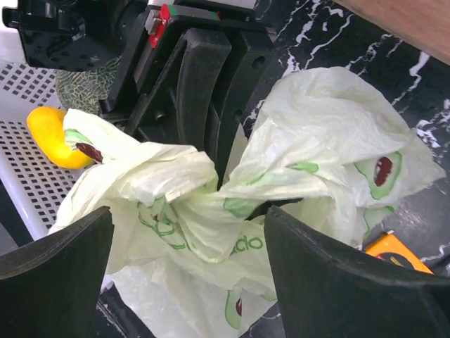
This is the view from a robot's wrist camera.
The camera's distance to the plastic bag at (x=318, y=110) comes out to 192 millimeters.
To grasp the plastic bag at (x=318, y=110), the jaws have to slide right.
